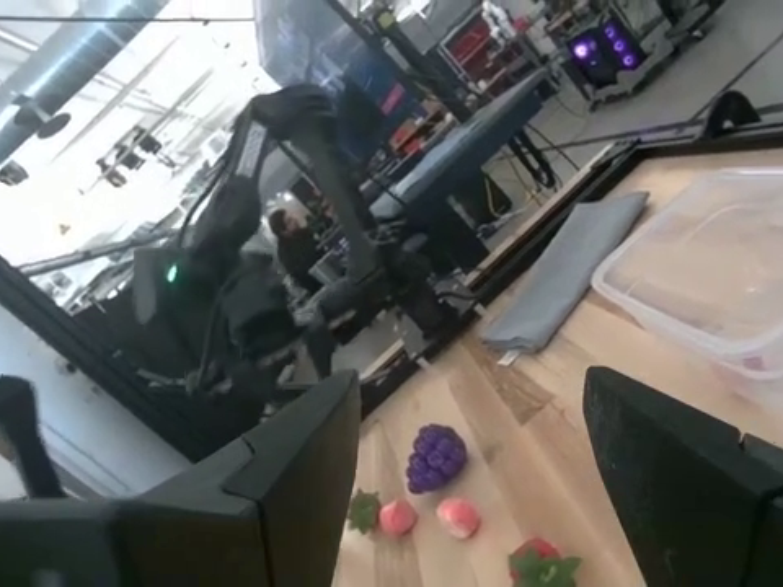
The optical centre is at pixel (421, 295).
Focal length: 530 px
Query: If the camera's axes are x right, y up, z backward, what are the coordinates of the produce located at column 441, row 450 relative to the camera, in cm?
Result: 1.6, -13.6, -47.0
